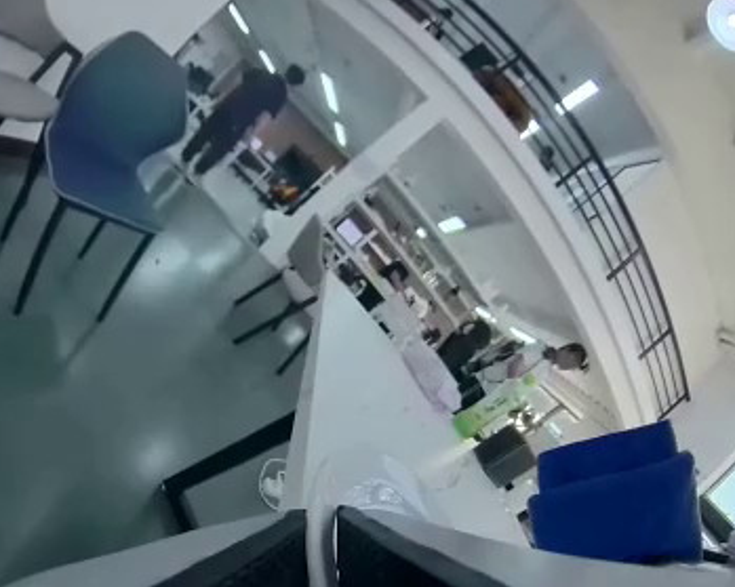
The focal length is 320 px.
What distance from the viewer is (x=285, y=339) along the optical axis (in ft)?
7.204

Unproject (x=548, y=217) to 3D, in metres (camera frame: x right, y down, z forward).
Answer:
(1.911, -0.837, 3.271)

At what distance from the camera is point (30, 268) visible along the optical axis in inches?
23.10

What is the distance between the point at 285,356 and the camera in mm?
2006

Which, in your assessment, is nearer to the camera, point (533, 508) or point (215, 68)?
point (533, 508)

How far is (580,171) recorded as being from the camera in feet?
11.676

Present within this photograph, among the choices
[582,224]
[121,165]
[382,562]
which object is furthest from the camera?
[582,224]

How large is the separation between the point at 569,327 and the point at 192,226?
4.563m

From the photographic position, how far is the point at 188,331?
1.340 metres

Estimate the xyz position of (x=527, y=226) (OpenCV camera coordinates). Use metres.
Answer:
(1.672, -0.732, 3.290)

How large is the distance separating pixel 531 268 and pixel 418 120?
2.245 metres

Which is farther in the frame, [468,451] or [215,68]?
[215,68]

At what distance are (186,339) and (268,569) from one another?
57.34 inches

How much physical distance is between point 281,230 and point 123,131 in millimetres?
2382

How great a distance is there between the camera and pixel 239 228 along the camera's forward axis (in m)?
3.574

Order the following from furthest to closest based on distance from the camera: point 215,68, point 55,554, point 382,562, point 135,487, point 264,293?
point 215,68 > point 264,293 > point 135,487 > point 55,554 > point 382,562

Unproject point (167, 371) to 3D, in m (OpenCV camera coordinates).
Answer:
(-0.761, 0.281, 1.040)

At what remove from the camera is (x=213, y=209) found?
3.240m

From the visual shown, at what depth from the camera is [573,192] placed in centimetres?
362.7

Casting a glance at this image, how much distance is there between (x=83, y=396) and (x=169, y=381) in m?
0.363

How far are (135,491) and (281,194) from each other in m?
7.171

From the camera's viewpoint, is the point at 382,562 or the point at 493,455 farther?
the point at 493,455

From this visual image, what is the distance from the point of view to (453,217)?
4957mm
